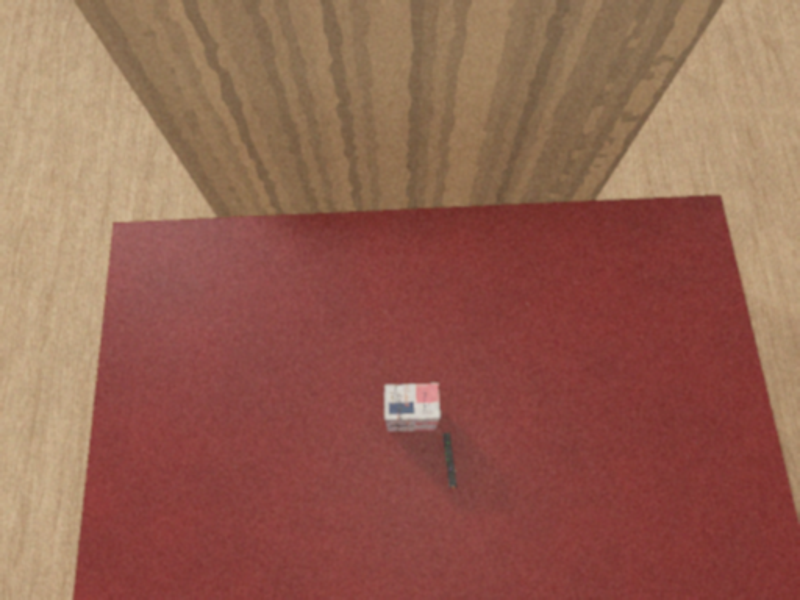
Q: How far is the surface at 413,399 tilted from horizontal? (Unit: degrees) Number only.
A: 0
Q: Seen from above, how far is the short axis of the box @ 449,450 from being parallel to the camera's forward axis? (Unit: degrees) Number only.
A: 84
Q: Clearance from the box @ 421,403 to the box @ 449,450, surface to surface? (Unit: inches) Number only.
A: 0.4
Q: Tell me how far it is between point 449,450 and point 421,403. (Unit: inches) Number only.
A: 3.7
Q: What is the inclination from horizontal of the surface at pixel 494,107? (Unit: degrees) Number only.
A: 90
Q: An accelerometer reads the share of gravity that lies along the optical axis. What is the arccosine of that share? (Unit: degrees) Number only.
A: 18
